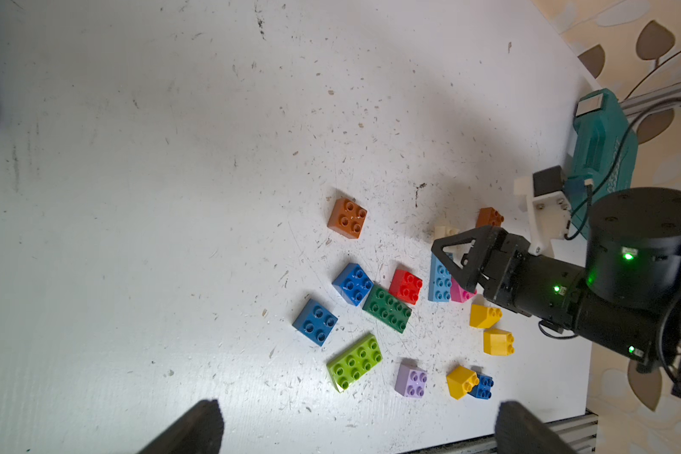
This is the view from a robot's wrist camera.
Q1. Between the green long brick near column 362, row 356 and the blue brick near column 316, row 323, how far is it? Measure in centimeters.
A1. about 7.3 cm

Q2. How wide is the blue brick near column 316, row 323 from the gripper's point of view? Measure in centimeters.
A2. about 3.6 cm

